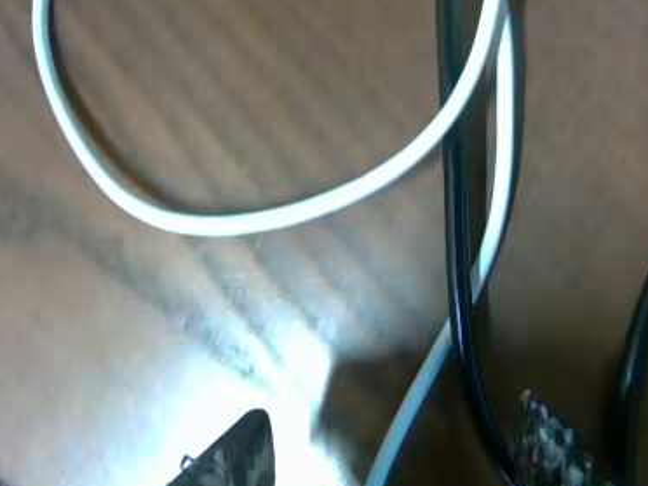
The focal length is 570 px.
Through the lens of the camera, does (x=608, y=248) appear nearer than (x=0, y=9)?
Yes

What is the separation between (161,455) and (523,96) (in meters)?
0.102

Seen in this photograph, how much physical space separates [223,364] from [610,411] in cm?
7.4

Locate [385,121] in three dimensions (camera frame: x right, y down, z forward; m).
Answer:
(0.012, -0.023, 0.109)

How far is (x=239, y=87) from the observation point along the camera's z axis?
0.389 ft

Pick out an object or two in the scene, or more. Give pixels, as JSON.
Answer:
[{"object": "black cable", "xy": [453, 216]}, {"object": "white cable", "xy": [232, 222]}]

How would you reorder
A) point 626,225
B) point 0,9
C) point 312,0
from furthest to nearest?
point 0,9, point 312,0, point 626,225

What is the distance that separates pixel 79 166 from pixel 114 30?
3.0cm

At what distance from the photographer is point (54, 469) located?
0.127 meters

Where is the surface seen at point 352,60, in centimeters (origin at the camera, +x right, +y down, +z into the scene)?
(0.6, -3.6, 11.2)

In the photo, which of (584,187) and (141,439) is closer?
(584,187)

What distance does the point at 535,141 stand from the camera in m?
0.100

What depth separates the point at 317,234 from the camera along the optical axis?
0.368 feet

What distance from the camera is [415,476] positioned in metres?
0.104

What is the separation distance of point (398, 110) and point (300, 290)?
0.040 meters

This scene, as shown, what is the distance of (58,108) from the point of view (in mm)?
131

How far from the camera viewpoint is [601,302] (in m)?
0.095

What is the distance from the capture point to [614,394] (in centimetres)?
9.4
